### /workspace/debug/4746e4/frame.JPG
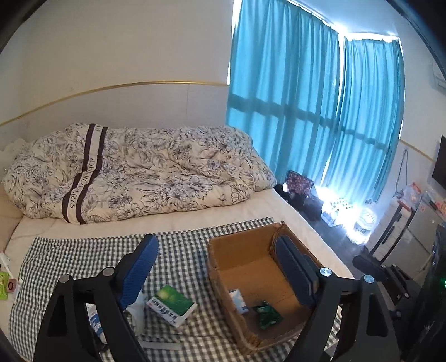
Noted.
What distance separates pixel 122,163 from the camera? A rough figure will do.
87 cm.
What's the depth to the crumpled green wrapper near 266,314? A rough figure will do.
Roughly 32 cm.
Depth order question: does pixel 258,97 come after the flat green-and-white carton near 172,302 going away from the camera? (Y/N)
Y
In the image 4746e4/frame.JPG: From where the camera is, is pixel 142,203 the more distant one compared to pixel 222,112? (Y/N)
N
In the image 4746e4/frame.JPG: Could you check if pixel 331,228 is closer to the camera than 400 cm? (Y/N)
Y
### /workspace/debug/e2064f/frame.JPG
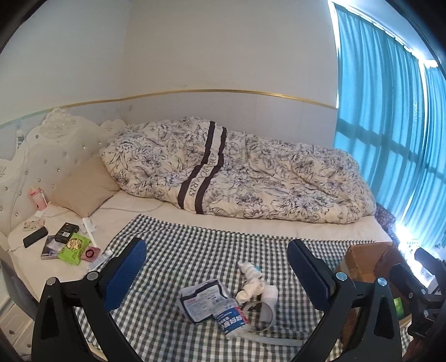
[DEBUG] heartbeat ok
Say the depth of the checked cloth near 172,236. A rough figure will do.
It's roughly 61 cm from the lens.
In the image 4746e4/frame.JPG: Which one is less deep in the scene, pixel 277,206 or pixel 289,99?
Pretty sure it's pixel 277,206.
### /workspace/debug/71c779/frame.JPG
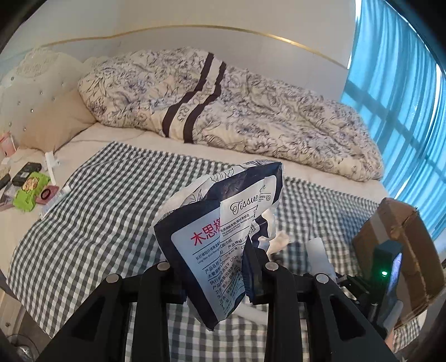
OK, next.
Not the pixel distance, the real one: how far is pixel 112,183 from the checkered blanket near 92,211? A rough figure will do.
It's about 10 cm.
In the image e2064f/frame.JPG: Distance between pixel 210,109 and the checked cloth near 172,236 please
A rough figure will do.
It comes to 112 cm.
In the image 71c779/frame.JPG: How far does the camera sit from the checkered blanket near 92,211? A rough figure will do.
It's about 30 cm away.
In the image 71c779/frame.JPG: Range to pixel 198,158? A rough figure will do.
Around 49 cm.
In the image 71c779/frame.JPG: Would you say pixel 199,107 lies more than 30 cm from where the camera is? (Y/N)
Y
